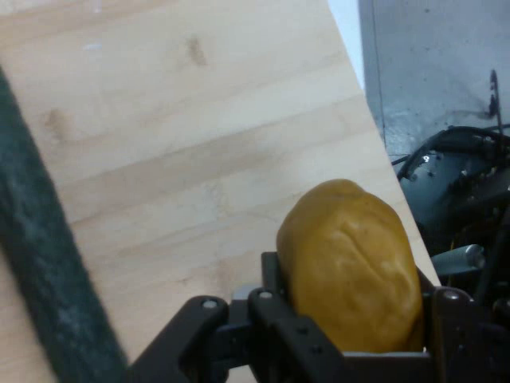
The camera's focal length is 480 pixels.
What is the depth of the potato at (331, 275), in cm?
14.6
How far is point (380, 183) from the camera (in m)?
0.292
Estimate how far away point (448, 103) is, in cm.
97.0
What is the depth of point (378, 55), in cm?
98.6
